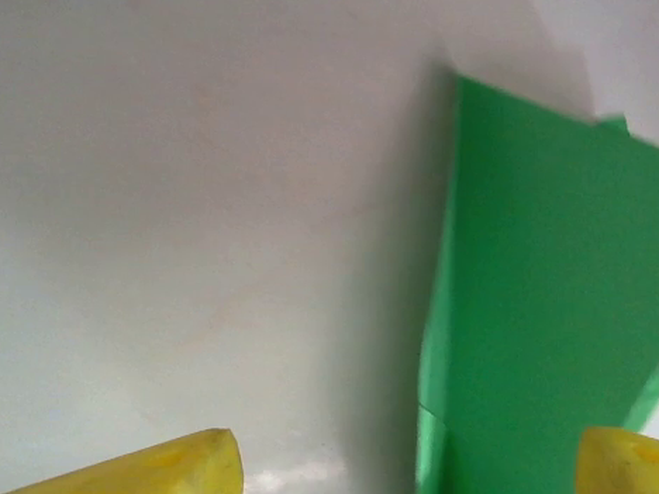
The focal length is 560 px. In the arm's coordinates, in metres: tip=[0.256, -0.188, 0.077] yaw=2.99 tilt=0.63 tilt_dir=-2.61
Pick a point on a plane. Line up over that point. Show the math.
Plane: at (568, 338)
Going straight down, the gripper lands at: (291, 369)
Offset right in the image ≈ 0.060 m
Offset up in the image ≈ 0.008 m
Image right, in the arm's axes = (cos(yaw), sin(yaw)) = (cos(2.99), sin(2.99)) = (-0.989, 0.151)
Image up, in the arm's axes = (-sin(yaw), cos(yaw)) = (-0.151, -0.989)
Move = offset right · image right + offset up · image up = 0.060 · (-0.989, 0.151) + 0.008 · (-0.151, -0.989) = (-0.061, 0.001) m
Target = tip + move = (0.256, -0.188) + (-0.061, 0.001) = (0.195, -0.187) m
Distance to move = √((-0.061)² + 0.001²) = 0.061 m
Lined up to begin with (within 0.02 m)? 0.061 ≥ 0.02, so no
